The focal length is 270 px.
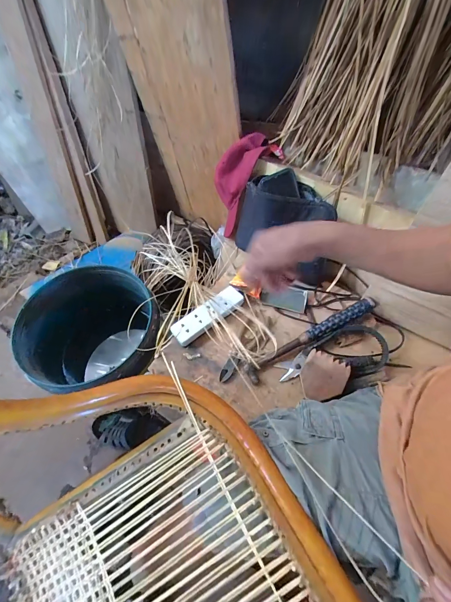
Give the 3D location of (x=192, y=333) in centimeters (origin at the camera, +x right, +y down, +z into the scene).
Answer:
(-6.7, 6.5, 54.4)

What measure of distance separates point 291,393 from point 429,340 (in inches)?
12.20

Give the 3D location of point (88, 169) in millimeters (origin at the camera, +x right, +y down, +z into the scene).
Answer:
(-559, -535, 1099)

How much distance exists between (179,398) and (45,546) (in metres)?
0.274

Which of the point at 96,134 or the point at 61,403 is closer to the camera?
the point at 61,403

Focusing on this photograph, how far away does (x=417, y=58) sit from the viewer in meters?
0.496

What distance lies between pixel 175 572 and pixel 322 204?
0.642 metres

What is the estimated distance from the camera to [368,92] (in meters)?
0.535

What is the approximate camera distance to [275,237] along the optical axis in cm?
36.4

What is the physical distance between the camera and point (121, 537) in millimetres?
375

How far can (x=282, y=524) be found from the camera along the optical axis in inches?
13.50

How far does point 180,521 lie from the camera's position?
1.212 ft

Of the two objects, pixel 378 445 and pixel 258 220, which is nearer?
pixel 378 445

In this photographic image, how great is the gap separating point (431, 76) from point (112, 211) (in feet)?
3.873

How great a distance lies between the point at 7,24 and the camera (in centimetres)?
84.1

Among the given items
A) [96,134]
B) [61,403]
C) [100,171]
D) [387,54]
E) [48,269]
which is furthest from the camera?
[48,269]

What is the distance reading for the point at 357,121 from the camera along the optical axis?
1.845ft

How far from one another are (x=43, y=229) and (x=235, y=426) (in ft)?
4.892

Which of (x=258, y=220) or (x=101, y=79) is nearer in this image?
(x=258, y=220)

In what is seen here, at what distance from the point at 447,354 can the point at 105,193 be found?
129.5cm

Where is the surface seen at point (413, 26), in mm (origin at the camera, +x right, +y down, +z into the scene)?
(329, -480, 472)

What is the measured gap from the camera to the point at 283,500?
35.3 cm

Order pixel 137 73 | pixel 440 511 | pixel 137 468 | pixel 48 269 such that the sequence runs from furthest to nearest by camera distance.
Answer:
pixel 48 269, pixel 137 73, pixel 137 468, pixel 440 511
